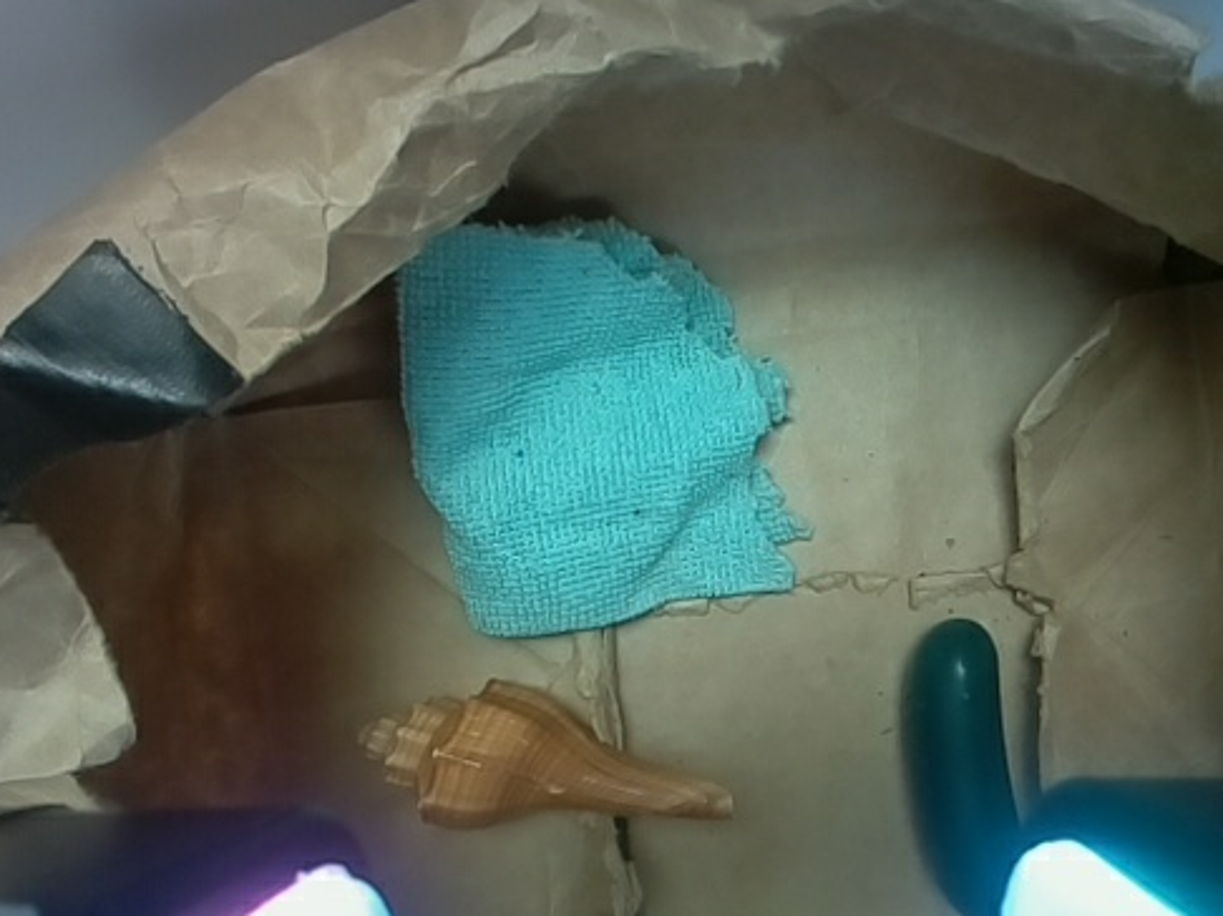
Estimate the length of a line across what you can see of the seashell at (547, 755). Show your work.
Real span ~ 2.6 cm
Edges: (545, 693), (550, 812)
Span in the image = sqrt((550 - 545)**2 + (812 - 693)**2) = 119 px
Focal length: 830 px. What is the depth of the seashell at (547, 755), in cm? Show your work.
Distance = focal length * real span / span in the image = 830 * 2.6 / 119 = 18.1 cm
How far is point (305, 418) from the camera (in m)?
0.20
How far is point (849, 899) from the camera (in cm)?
20.6
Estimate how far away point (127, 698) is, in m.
0.11
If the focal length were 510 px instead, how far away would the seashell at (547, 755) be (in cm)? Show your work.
Distance = focal length * real span / span in the image = 510 * 2.6 / 119 = 11.1 cm
